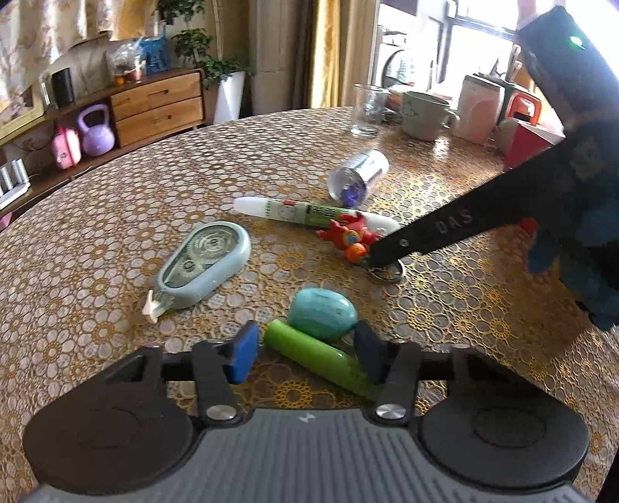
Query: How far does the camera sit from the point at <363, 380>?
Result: ~5.1 inches
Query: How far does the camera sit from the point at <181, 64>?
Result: ~51.3 inches
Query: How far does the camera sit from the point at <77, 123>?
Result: ~38.4 inches
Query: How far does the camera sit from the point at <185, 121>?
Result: ~53.4 inches
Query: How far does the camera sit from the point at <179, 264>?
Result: ~7.4 inches
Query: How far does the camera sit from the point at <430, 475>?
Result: ~1.5 inches
